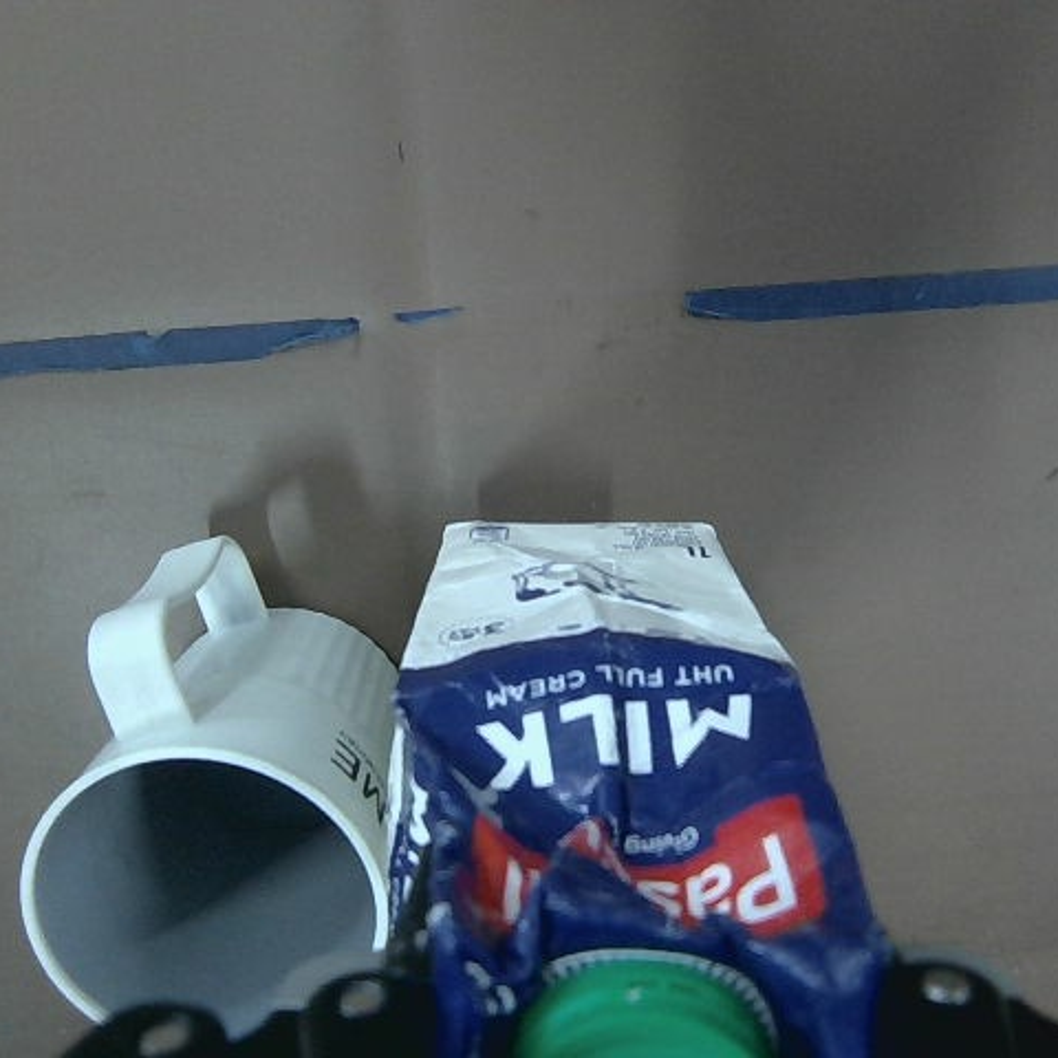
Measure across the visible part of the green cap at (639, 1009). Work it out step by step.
Real size ≈ 2.6 cm
Endpoints: (530, 1009), (750, 1009)
Size in pixels = 750 - 530 = 220 px
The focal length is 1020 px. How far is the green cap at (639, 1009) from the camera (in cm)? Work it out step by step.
Distance from the camera = focal length × real size / size in pixels = 1020 × 2.6 / 220 = 12.1 cm
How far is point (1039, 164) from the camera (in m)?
0.278
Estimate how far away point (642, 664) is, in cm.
17.0
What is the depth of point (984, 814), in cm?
34.0
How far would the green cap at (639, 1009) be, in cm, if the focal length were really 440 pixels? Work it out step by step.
Distance from the camera = focal length × real size / size in pixels = 440 × 2.6 / 220 = 5.2 cm
